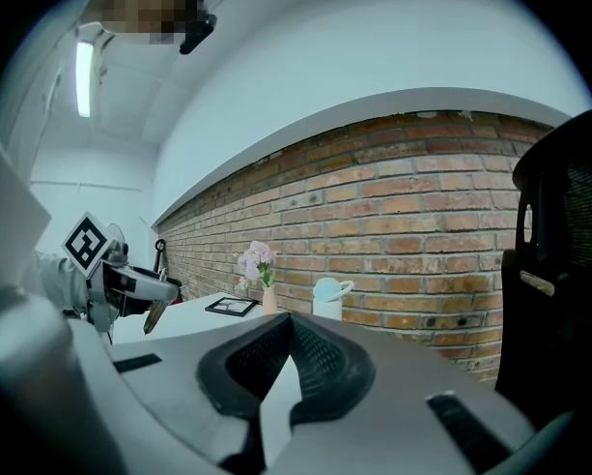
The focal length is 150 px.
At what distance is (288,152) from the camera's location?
563mm

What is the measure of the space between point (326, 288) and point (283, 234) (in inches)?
11.10

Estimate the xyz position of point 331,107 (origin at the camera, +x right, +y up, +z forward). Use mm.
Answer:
(102, 365, 327)

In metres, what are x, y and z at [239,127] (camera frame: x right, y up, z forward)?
(-0.250, 0.486, 0.529)

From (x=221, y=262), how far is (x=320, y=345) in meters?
0.88

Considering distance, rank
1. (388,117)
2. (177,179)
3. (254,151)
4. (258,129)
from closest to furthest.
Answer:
1. (388,117)
2. (258,129)
3. (254,151)
4. (177,179)

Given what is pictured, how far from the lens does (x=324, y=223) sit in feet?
1.60

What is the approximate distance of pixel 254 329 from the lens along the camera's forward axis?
0.08m

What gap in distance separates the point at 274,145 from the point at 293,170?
12.2 cm

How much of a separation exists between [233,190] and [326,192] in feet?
1.80

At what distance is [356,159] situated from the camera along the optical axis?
0.42m

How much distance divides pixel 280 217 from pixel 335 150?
0.33m

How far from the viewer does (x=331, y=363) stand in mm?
62

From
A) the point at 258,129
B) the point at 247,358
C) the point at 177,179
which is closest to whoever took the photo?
the point at 247,358

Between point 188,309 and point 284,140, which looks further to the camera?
point 188,309

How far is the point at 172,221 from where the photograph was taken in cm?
146.8

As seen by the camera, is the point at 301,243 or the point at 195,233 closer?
the point at 301,243

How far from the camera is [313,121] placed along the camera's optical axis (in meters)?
0.39

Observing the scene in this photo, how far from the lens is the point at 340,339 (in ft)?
0.23

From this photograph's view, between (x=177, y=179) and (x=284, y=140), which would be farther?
(x=177, y=179)

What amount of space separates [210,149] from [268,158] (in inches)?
14.47

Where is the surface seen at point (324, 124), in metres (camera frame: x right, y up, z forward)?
(0.091, 0.365, 0.399)

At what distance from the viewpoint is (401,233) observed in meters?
0.36
